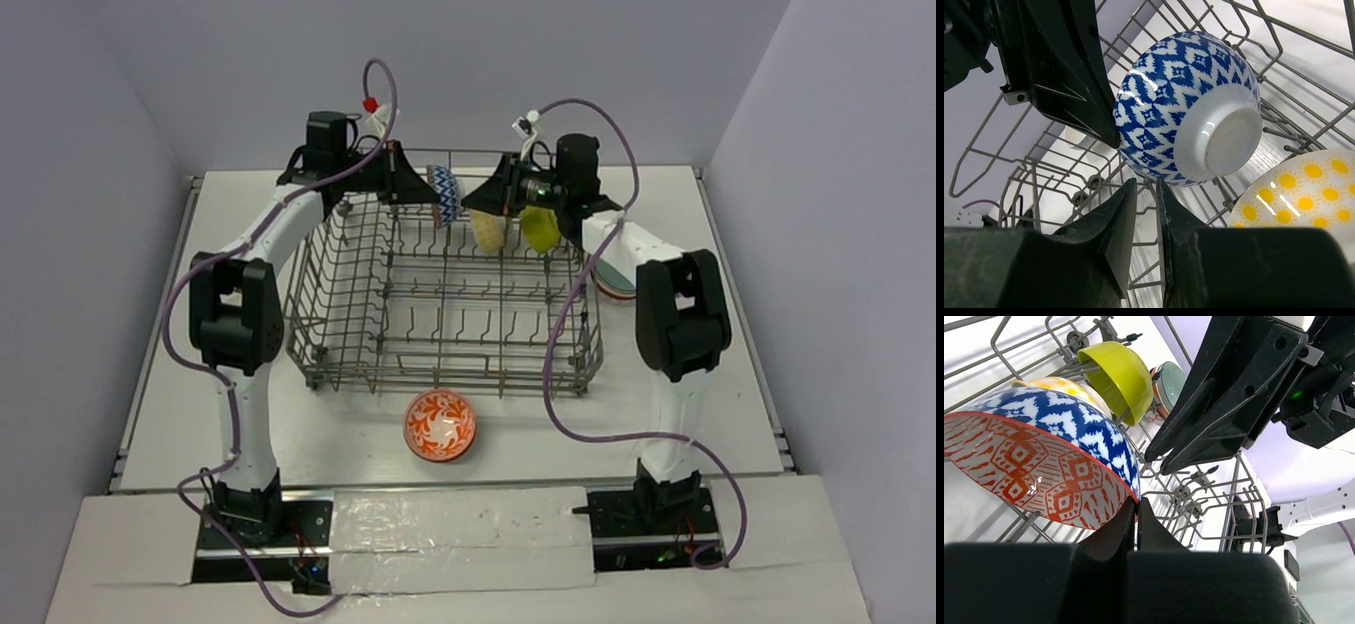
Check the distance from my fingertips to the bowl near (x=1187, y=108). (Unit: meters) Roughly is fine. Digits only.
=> 0.05
